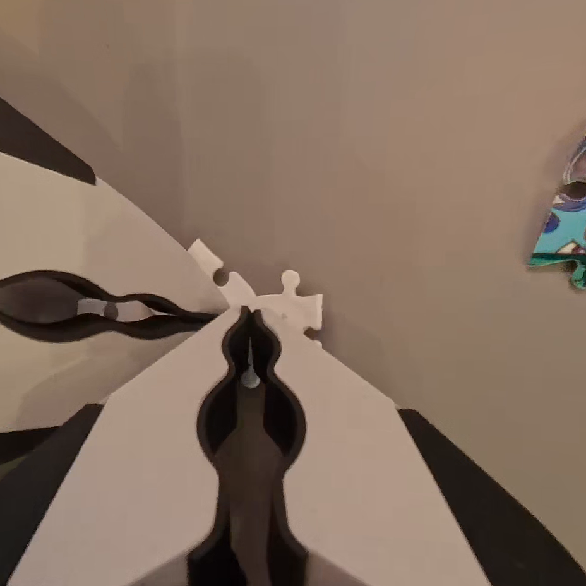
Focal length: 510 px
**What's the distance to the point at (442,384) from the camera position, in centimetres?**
Estimated at 14.0 centimetres.

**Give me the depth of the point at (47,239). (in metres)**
Approximately 0.109 metres.

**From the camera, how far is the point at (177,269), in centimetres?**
Looks like 13.3 centimetres.

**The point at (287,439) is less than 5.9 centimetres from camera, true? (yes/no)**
No.

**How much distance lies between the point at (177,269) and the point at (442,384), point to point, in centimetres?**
Straight line: 7.8 centimetres.

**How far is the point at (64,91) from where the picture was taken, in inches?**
I'd say 8.0 inches.

